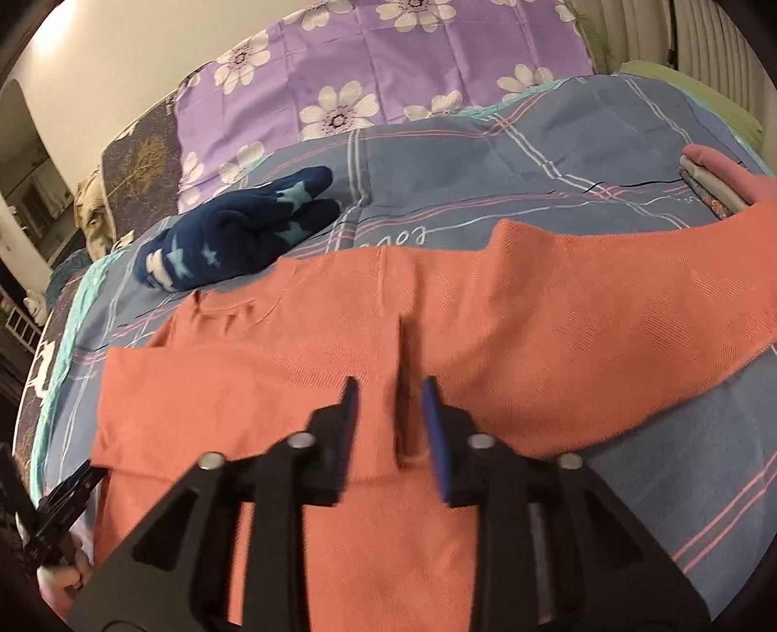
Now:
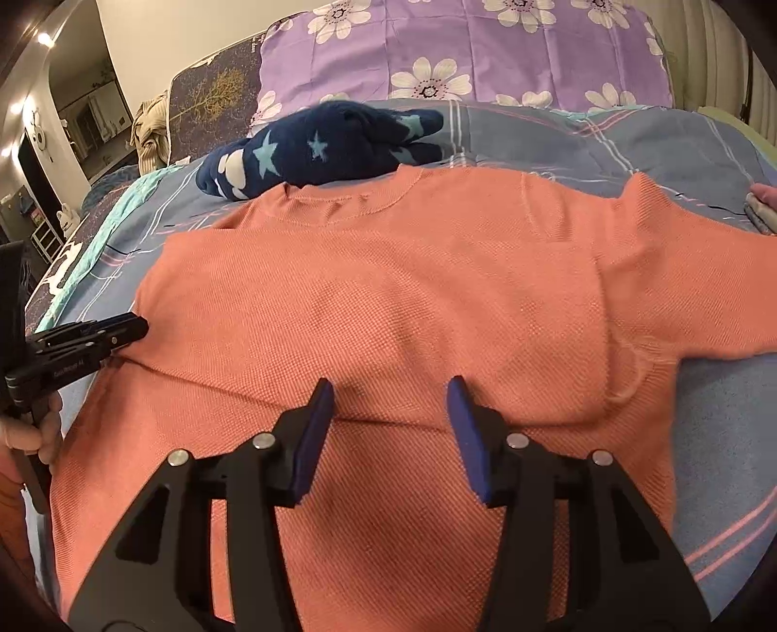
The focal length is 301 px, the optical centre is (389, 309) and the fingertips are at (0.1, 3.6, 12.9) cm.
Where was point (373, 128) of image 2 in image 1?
[254, 219]
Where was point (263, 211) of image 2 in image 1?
[181, 327]
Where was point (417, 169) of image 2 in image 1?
[294, 259]
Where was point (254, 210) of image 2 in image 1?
[175, 325]
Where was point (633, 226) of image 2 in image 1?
[492, 294]
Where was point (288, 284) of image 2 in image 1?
[201, 398]
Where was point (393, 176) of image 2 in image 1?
[275, 271]
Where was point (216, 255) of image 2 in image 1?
[151, 376]
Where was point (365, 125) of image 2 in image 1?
[244, 222]
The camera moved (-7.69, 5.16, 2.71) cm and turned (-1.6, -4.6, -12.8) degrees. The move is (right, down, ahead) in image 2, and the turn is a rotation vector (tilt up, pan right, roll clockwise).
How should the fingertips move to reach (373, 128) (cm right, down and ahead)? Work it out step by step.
Match in image 1: (254, 219)
Lens distortion: too large to triangulate
Depth: about 25.9 cm
Right of the camera: about -1.6 cm
Down from the camera: about -17.9 cm
From the fingertips = (right, down, depth) - fingertips = (-1.6, -17.9, 25.9) - (0.1, 3.6, 12.9) = (-1.7, -21.5, 13.0) cm
If I closed now, would that point be between the fingertips? no
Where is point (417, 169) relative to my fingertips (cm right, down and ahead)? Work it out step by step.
Match in image 1: (294, 259)
Lens distortion: too large to triangulate
Depth: about 23.4 cm
Right of the camera: about 2.4 cm
Down from the camera: about -11.8 cm
From the fingertips = (right, down, depth) - fingertips = (2.4, -11.8, 23.4) - (0.1, 3.6, 12.9) = (2.3, -15.4, 10.5) cm
If I closed now, would that point be between the fingertips? no
